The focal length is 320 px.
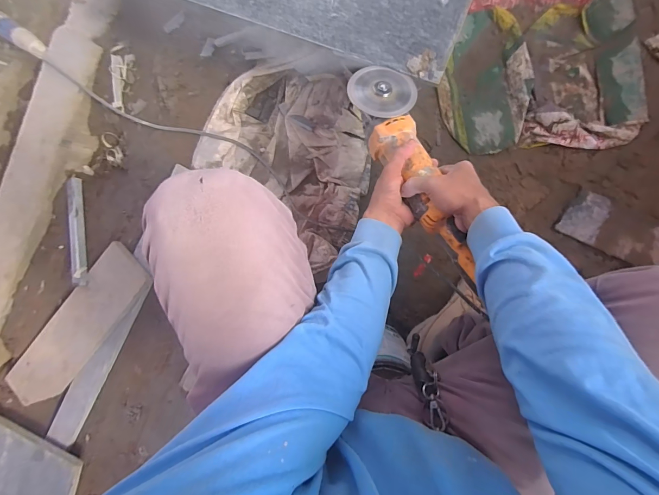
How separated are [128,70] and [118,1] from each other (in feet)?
0.459

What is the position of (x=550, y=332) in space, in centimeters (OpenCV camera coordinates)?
(18.7, 7.2, 26.8)

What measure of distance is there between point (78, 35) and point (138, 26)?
13.6 cm

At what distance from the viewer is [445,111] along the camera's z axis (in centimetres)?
70.2

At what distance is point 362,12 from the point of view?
1.667 feet

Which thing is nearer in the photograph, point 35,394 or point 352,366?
point 352,366

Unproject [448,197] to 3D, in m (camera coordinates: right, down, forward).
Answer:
(0.151, -0.063, 0.408)

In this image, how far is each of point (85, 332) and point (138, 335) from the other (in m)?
0.121

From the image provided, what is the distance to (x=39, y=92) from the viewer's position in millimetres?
796

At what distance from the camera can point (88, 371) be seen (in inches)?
33.40

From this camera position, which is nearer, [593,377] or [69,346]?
[593,377]

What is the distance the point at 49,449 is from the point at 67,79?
93.4 centimetres

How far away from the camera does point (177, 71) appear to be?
770mm

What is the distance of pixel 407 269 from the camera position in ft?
2.391

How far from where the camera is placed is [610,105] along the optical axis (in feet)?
2.153

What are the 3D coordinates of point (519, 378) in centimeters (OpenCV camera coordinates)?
(16.7, 11.5, 27.9)

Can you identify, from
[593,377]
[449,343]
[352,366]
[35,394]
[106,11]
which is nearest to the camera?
[593,377]

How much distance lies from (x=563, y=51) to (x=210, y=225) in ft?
2.727

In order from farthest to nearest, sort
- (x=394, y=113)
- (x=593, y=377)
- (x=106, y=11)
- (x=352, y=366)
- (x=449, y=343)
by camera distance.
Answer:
1. (x=106, y=11)
2. (x=449, y=343)
3. (x=394, y=113)
4. (x=352, y=366)
5. (x=593, y=377)

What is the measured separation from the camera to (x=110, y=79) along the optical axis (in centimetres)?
81.0

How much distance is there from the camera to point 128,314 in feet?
2.671

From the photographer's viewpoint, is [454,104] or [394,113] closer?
[394,113]

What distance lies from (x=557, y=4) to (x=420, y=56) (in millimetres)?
440
